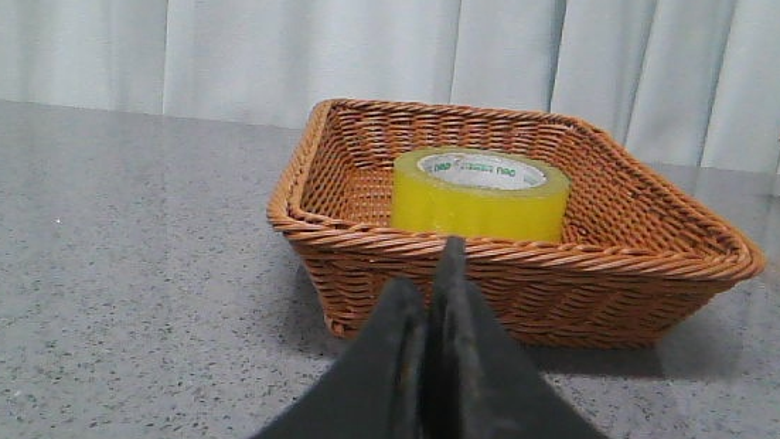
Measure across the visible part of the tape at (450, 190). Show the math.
Real size ≈ 10.3 cm
Edges: (393, 184), (565, 202)
Size in pixels = sqrt((565 - 393)^2 + (202 - 184)^2) = 173 px
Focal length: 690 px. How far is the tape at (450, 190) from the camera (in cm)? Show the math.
Depth = focal length * real size / size in pixels = 690 * 10.3 / 173 = 41.1 cm
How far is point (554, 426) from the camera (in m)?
0.074
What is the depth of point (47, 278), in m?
0.377
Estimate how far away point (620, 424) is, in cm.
30.2
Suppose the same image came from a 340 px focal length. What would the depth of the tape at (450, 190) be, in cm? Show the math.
Depth = focal length * real size / size in pixels = 340 * 10.3 / 173 = 20.2 cm
